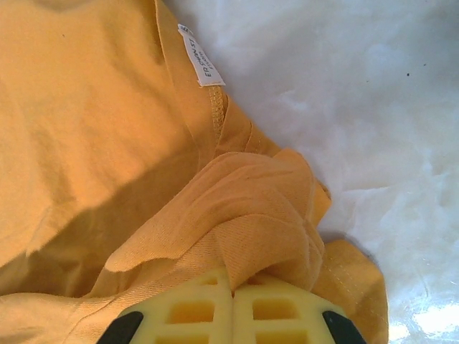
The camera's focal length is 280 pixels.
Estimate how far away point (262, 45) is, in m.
0.166
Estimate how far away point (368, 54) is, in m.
0.149
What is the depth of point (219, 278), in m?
0.081
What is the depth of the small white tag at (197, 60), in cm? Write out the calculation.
Real size ≈ 4.0 cm
Endpoints: (178, 30), (213, 85)
Apparent size = √((213 − 178)² + (85 − 30)²) = 65 px
Depth = focal length × real size / apparent size = 280 × 4.0 / 65 = 17.2 cm
